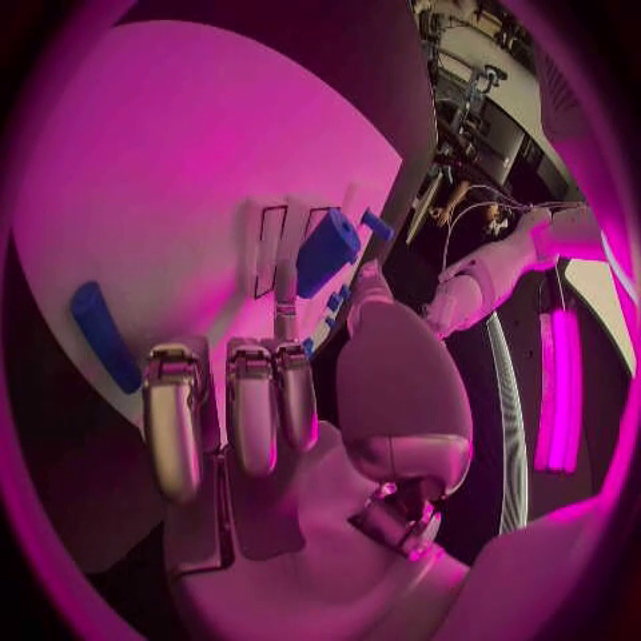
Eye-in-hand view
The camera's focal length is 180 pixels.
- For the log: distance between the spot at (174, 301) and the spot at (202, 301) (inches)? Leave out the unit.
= 0.7
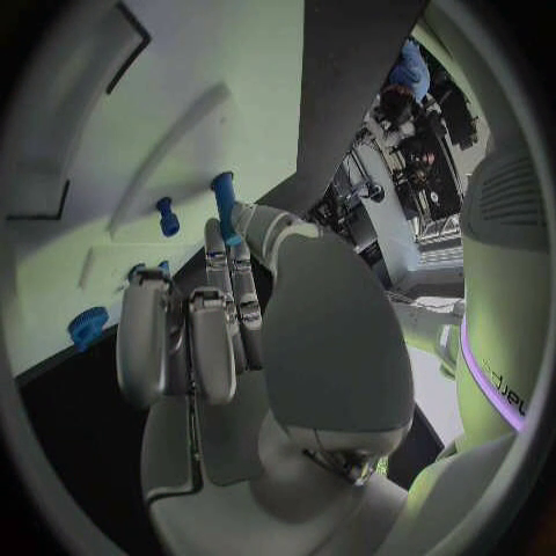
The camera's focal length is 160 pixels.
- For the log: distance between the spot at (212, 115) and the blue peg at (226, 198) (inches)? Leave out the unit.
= 2.0
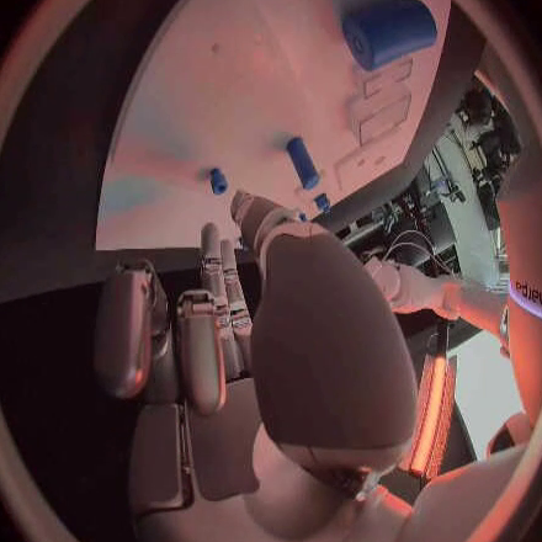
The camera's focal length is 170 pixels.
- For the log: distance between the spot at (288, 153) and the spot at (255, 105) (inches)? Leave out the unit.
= 2.0
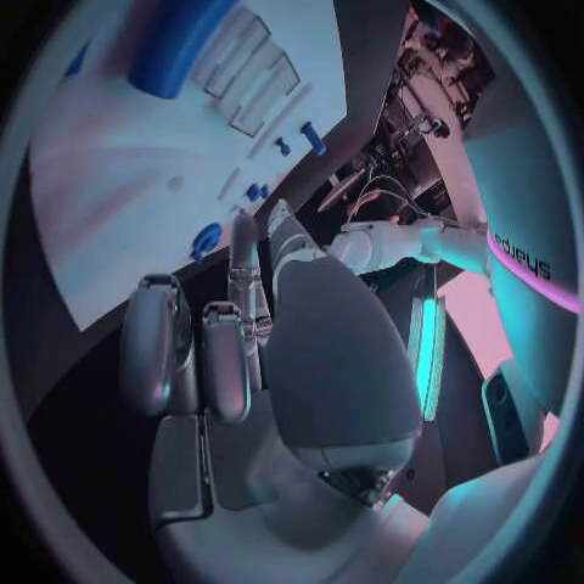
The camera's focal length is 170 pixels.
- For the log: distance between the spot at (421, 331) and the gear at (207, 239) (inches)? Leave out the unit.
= 27.0
